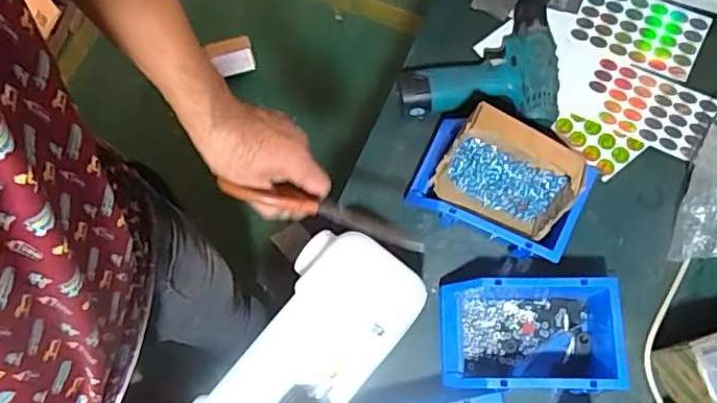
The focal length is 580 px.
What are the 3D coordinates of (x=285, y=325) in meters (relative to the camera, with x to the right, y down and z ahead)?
(-0.072, 0.123, 0.571)

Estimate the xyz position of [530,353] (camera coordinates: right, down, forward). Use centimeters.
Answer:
(19.5, 17.2, 64.5)

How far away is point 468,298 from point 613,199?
218 millimetres

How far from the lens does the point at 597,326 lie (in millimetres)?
650

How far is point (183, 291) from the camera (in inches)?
29.23

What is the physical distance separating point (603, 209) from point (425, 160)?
0.744ft

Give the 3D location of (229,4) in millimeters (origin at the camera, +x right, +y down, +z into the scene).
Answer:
(-365, -553, 1691)

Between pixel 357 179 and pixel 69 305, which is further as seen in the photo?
pixel 357 179

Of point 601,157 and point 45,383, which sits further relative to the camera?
point 601,157

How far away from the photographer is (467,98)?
739 millimetres

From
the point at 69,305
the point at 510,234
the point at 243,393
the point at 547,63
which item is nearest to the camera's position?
the point at 69,305

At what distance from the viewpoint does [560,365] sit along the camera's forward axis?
0.641 metres

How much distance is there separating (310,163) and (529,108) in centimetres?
31.5

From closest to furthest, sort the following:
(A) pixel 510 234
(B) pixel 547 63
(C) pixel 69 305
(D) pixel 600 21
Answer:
(C) pixel 69 305 → (A) pixel 510 234 → (B) pixel 547 63 → (D) pixel 600 21

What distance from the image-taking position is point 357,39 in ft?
5.280

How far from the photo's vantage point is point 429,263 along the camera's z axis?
0.685 meters

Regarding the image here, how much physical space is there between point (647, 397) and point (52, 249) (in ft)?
1.994

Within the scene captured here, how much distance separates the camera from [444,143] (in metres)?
0.686

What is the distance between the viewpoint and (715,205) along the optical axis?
26.08 inches

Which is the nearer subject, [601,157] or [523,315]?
[523,315]

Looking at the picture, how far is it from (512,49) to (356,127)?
2.674 ft

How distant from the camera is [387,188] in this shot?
0.720 metres

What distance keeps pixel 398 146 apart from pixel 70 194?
1.552 feet
